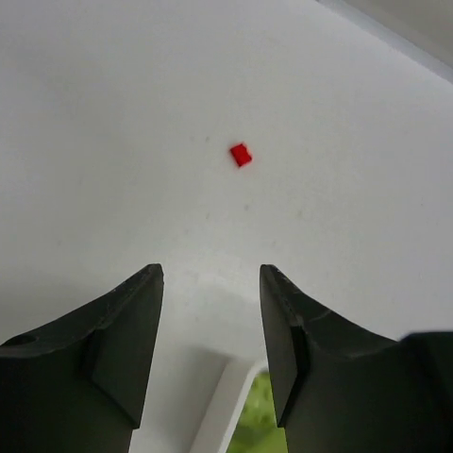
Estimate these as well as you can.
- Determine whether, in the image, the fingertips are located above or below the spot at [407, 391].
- above
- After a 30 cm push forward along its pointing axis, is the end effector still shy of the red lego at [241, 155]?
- nope
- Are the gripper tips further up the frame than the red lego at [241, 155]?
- nope
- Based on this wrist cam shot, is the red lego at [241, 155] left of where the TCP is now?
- nope
